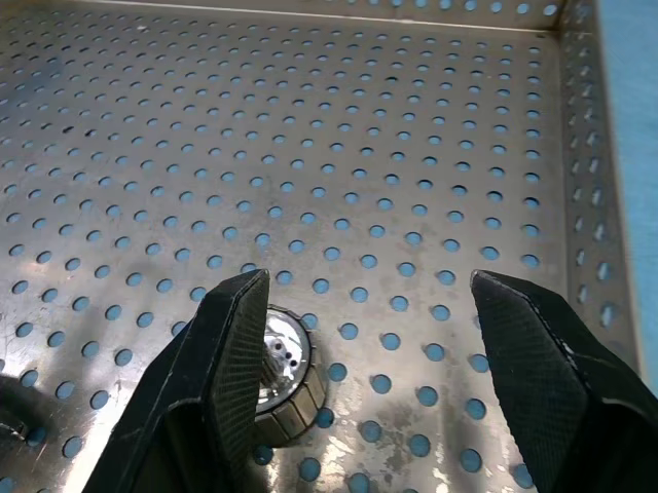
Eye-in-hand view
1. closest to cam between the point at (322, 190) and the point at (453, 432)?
point at (453, 432)
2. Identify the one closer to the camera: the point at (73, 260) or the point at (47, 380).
point at (47, 380)
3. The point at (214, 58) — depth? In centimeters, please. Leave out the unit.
25.7
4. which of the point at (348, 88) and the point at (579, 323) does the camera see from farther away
point at (348, 88)
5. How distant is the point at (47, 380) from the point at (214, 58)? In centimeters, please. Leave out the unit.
20.4
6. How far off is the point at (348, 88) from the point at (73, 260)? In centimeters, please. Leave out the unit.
17.1
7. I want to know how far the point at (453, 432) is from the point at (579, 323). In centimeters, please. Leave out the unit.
8.1
